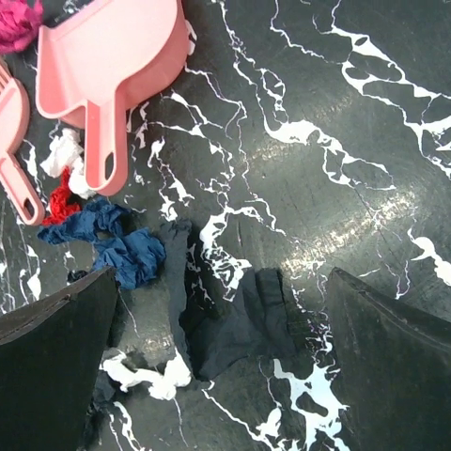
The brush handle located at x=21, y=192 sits 326mm from the camera.
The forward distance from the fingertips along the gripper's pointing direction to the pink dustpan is 220mm.
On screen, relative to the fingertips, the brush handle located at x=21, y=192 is higher.
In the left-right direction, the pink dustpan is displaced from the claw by 83mm to the left.
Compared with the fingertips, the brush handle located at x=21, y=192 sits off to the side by 179mm to the left.
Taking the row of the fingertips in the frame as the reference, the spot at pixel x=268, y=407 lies below it.
